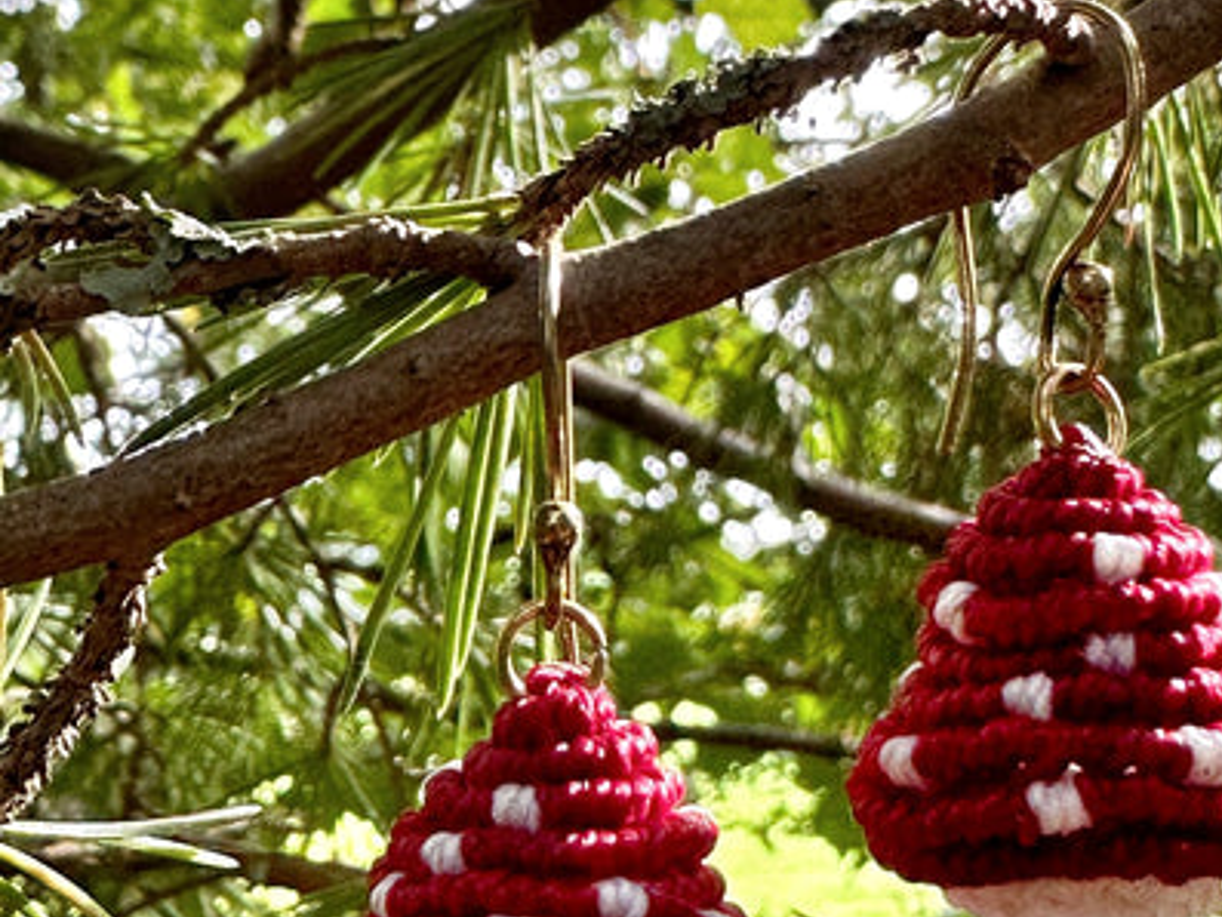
[INFO] the gold ear wire seen at (558,509) depth from viewpoint: 0.176 metres
[INFO] true distance the gold ear wire seen at (558,509) to the spot at (912,860): 0.024 metres
[INFO] the spot at (912,860) distance from lens: 0.172 metres
[INFO] the spot at (1072,887) camera range: 0.172 metres
[INFO] depth to the spot at (558,324): 0.171 metres
